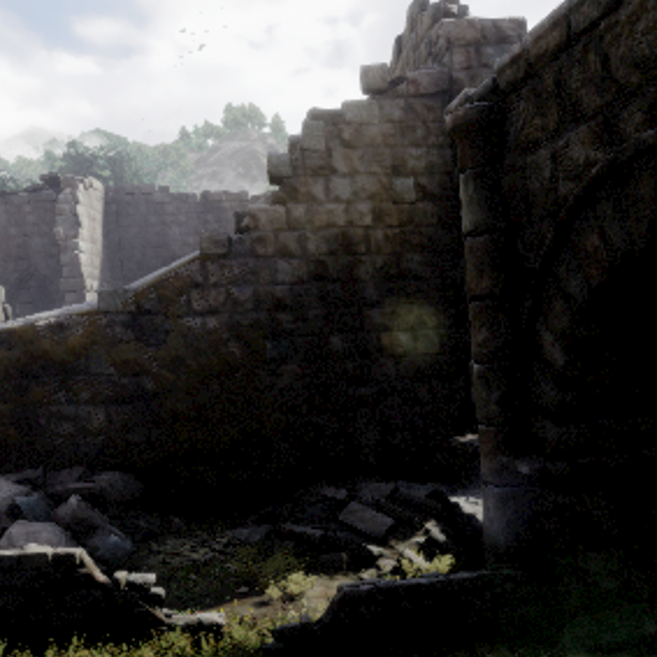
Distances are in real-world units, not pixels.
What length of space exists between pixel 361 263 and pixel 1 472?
6.18m

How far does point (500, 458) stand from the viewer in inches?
280

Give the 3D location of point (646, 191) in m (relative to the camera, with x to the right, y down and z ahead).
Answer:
(2.18, -0.94, 4.88)

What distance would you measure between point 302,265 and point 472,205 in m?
5.17

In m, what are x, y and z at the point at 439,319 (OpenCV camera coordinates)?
(1.93, -0.15, 12.29)

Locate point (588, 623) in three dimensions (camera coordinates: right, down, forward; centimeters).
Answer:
(249, 281, 655)

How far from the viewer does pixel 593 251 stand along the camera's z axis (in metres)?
5.62

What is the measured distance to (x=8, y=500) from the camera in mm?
10363

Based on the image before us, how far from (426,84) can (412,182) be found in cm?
154

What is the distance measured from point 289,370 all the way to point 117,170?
4861cm

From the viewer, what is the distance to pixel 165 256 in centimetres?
3144

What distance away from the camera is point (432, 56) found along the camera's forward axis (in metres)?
13.1

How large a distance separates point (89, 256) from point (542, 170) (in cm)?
2339

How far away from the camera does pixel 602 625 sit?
258 inches

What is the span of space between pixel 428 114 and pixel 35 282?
106 ft

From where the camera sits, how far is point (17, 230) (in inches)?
1226

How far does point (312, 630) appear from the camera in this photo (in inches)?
248

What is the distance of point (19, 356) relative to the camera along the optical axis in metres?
11.8
